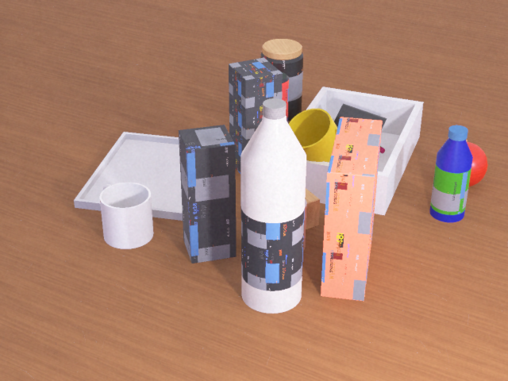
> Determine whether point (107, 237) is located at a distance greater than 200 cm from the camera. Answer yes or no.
No
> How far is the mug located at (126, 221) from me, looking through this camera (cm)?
Roughly 137 cm
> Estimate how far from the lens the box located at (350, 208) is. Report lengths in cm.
Roughly 121 cm
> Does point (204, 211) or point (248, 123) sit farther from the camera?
Point (248, 123)
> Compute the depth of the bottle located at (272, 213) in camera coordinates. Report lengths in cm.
Roughly 118 cm
